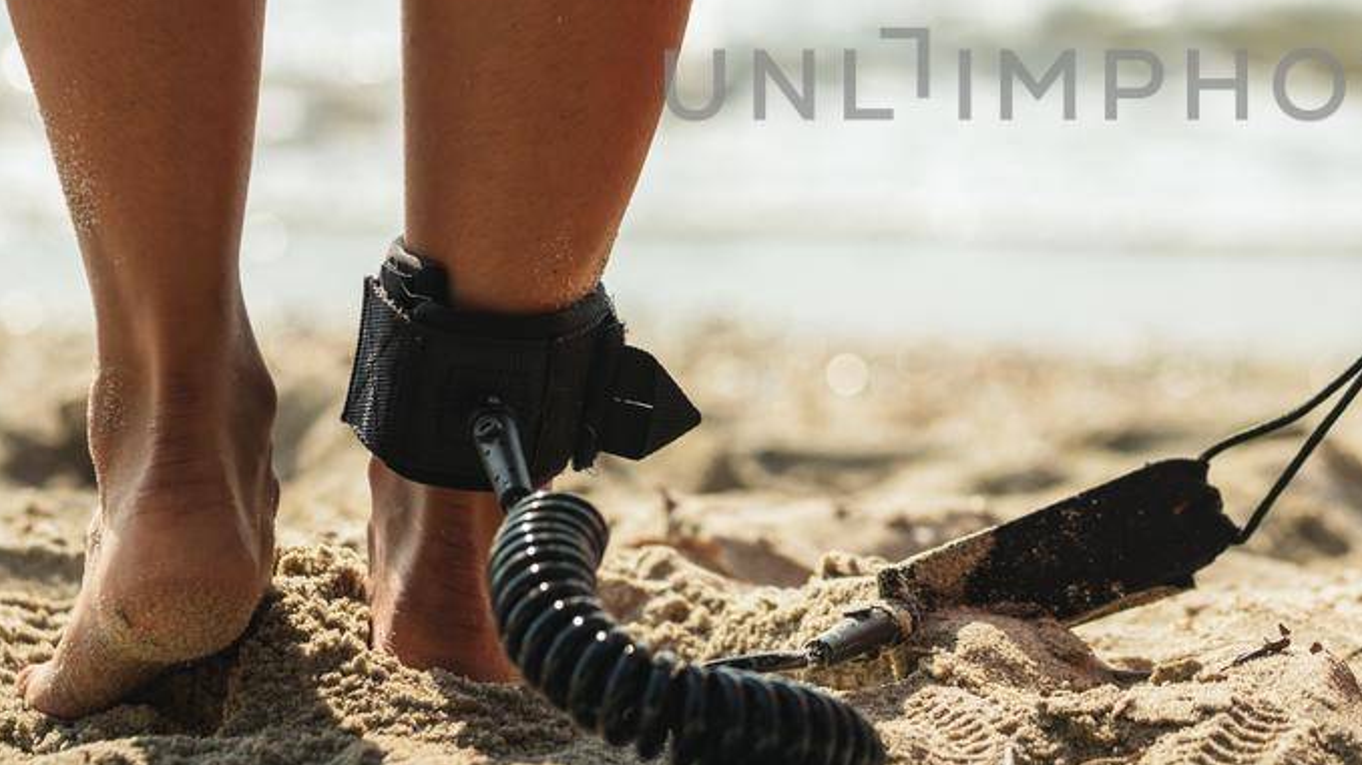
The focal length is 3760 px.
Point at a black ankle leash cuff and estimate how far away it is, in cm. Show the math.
Position in the image: (507, 370)
Endpoints: (352, 358), (696, 412)
Size in pixels = √((696 - 352)² + (412 - 358)²) = 348 px
Actual size ≈ 10.7 cm
Depth = focal length × actual size / size in pixels = 3760 × 10.7 / 348 = 115.6 cm
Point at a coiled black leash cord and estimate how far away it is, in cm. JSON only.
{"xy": [635, 669], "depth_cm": 104.7}
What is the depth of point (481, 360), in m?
1.149
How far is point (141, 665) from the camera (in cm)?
116.2
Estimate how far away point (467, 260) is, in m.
1.145
